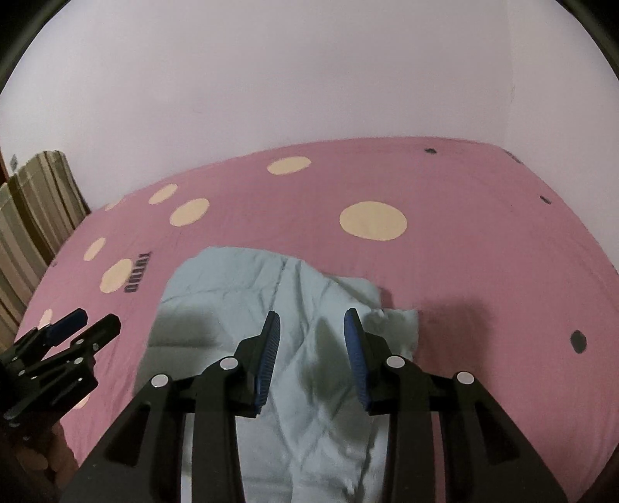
(1) Which is further into the scene, the pink sheet at [464, 252] or the spot at [438, 325]? Answer in a sentence. It may not be in the frame, in which case answer "unknown".
Solution: It's the pink sheet at [464, 252].
(2) From this vantage point, how far off is the spot at [346, 418] (inches)? Tell me briefly.
Solution: Looks like 6.3 in.
